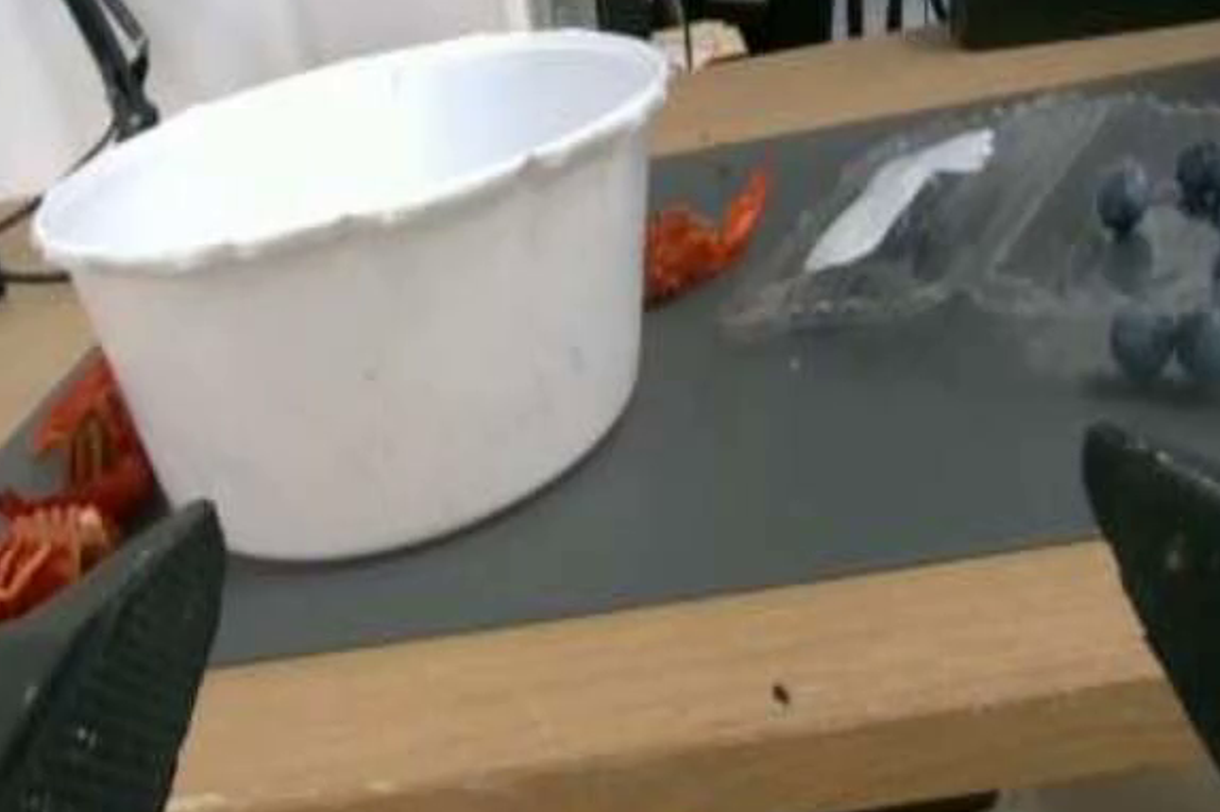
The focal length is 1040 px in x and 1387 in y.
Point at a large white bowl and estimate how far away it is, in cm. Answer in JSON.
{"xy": [373, 273], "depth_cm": 29.2}
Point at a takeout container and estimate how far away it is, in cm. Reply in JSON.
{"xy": [1201, 239], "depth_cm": 42.5}
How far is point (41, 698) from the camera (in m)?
0.083
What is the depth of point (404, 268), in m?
0.295
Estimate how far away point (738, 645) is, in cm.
27.7
